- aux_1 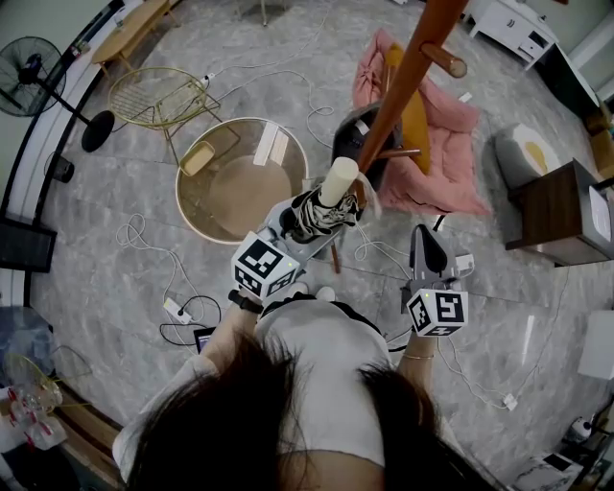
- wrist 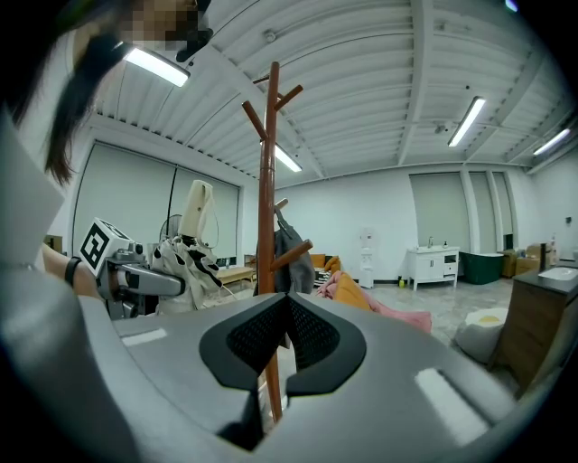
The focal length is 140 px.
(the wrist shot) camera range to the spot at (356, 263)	2.8 m
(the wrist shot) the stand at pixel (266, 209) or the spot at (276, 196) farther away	The spot at (276, 196)
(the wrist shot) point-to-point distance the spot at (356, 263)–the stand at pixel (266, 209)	3.1 m
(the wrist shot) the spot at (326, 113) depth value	1.6 m
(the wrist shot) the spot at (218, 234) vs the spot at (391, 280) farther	The spot at (218, 234)
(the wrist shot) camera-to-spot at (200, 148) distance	2.2 m
